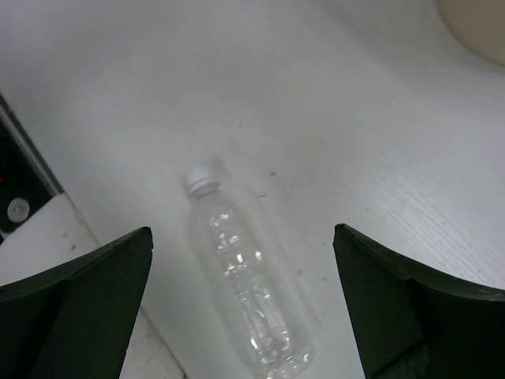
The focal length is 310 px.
What is the forward (approach-axis) distance from the jaw tips to the bottle at [246, 280]? Roughly is fine. -> 0.06m
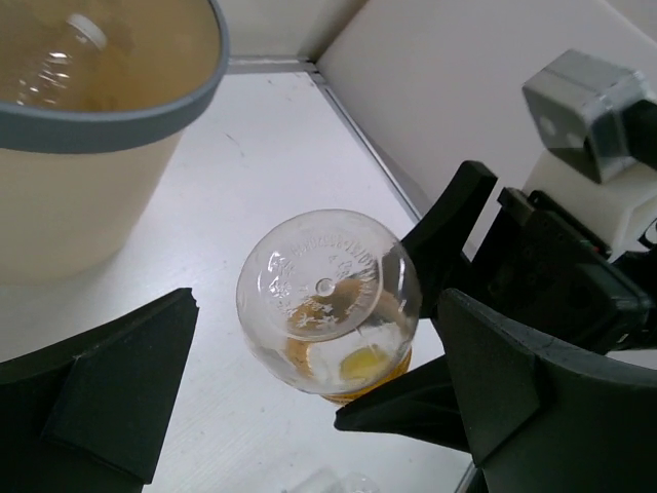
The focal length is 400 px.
What is the forward (approach-axis) distance from the jaw tips to the bin at [112, 125]? Roughly is fine. -> 0.10m
